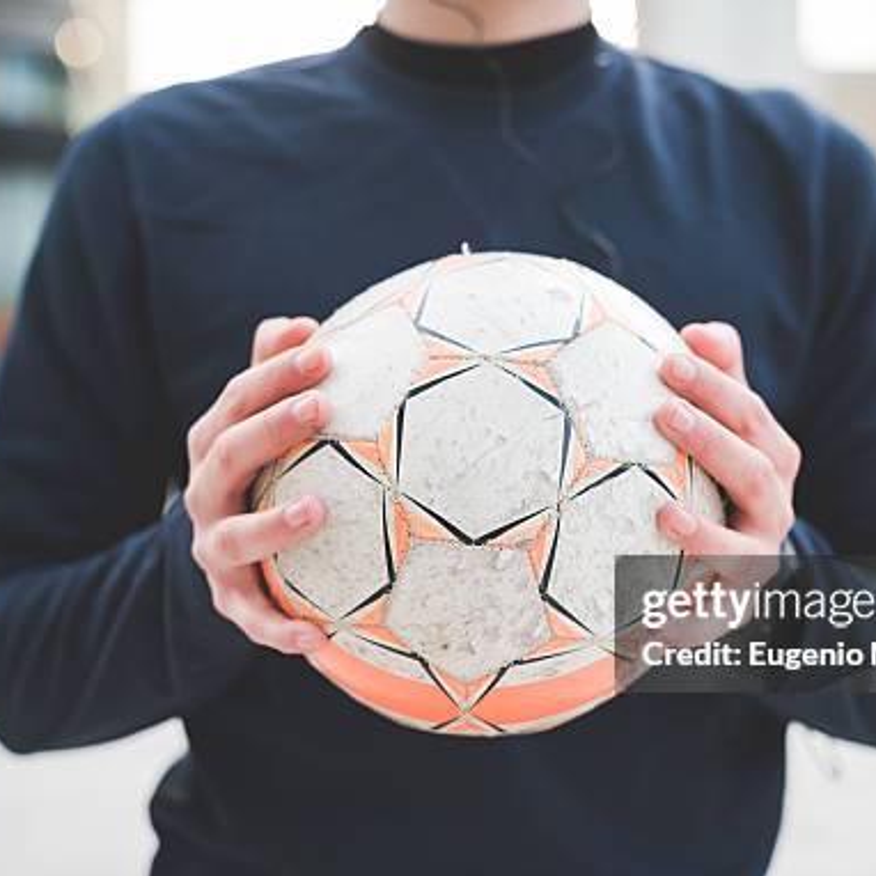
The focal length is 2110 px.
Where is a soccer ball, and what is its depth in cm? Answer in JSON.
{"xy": [480, 491], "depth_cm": 94.1}
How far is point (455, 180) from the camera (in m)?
1.12
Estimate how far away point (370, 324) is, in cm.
99.1
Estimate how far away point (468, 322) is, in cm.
97.8
